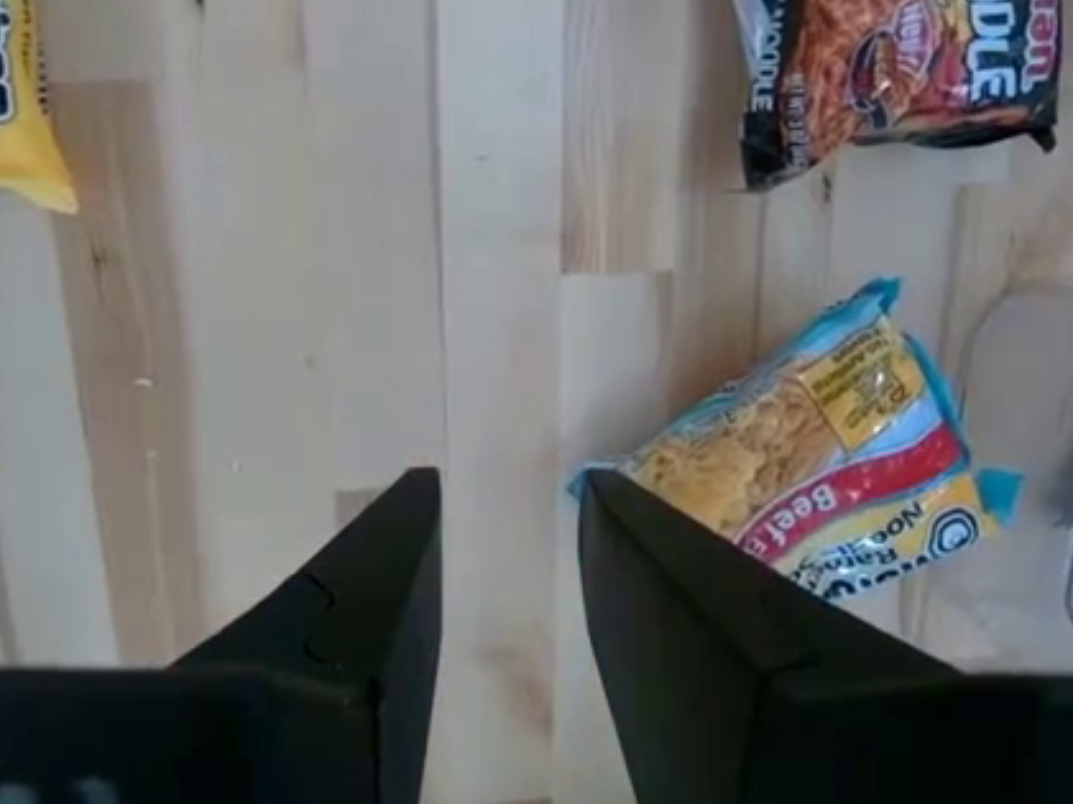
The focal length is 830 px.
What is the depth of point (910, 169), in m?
0.313
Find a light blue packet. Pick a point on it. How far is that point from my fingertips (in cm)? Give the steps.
Where the fingertips would meet: pixel (518, 505), depth ≈ 10.9 cm
Light blue packet: pixel (806, 468), depth ≈ 28.2 cm
Ahead = object depth - fingertip depth = 28.2 - 10.9 = 17.3 cm
Right of the fingertips ≈ 11.5 cm
Down from the fingertips ≈ 1.7 cm
Straight-line distance = √(ahead² + right² + down²) = √(17.3² + 11.5² + 1.7²) = 20.8 cm
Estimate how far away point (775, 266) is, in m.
0.317
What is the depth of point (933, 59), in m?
0.252
